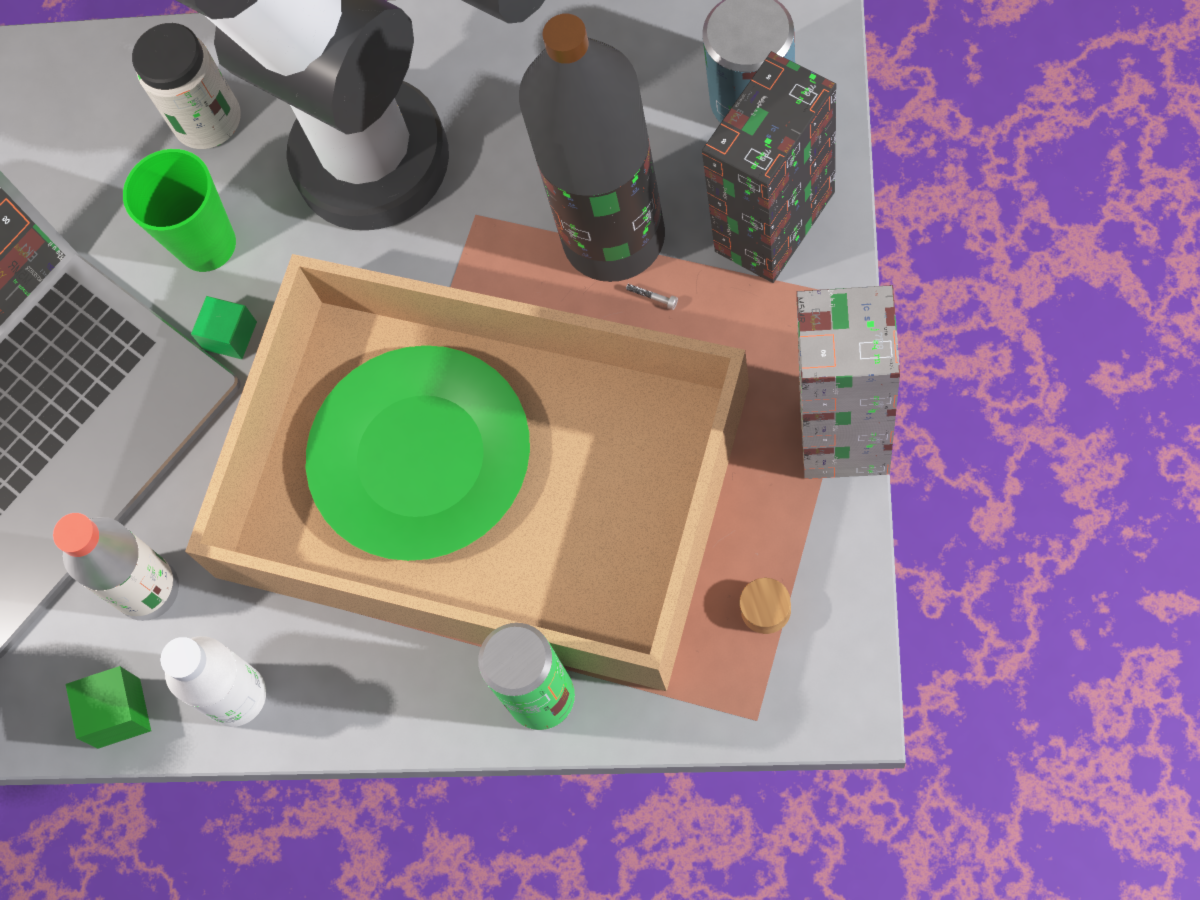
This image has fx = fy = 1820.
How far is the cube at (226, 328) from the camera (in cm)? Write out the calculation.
Real span ~ 4.7 cm
Edges: (197, 317), (250, 337)
Apparent span = sqrt((250 - 197)**2 + (337 - 317)**2) = 57 px
Distance from the camera = focal length * real span / apparent span = 1820 * 4.7 / 57 = 150.1 cm
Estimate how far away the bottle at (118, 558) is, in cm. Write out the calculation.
Real span ~ 5.2 cm
Edges: (93, 592), (135, 536)
Apparent span = sqrt((135 - 93)**2 + (592 - 536)**2) = 70 px
Distance from the camera = focal length * real span / apparent span = 1820 * 5.2 / 70 = 135.2 cm
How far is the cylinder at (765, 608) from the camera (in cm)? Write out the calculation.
Real span ~ 4.3 cm
Edges: (765, 578), (765, 633)
Apparent span = 633 - 578 = 55 px
Distance from the camera = focal length * real span / apparent span = 1820 * 4.3 / 55 = 142.3 cm
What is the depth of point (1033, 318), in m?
2.456
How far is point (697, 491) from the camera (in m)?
1.377
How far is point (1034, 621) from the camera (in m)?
2.318
